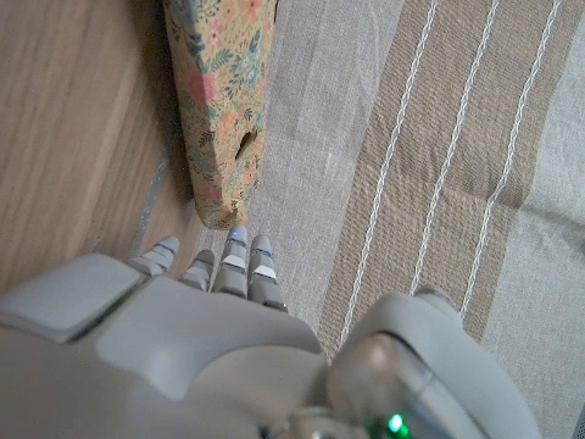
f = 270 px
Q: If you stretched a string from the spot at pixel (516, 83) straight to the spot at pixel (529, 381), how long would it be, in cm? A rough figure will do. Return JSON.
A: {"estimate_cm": 54}
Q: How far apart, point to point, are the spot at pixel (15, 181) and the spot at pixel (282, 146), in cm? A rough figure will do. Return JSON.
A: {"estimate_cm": 44}
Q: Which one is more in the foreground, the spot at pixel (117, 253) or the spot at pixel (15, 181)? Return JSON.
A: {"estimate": "spot at pixel (15, 181)"}
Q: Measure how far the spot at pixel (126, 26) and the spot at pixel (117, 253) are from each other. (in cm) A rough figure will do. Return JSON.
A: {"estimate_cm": 15}
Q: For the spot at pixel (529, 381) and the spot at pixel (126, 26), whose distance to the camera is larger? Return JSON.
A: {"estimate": "spot at pixel (529, 381)"}
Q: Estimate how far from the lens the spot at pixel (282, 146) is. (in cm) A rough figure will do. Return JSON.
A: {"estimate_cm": 52}
